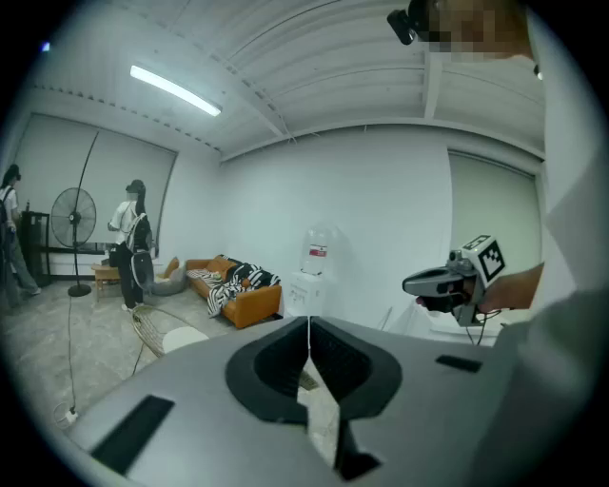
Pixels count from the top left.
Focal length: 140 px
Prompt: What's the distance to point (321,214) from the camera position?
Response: 1.77 m

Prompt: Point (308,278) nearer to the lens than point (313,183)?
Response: yes

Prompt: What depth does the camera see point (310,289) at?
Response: 1.32 m

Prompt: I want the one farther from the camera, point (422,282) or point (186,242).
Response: point (186,242)

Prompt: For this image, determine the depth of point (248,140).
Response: 2.43 m

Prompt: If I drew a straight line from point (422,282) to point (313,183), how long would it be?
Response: 1.87 m

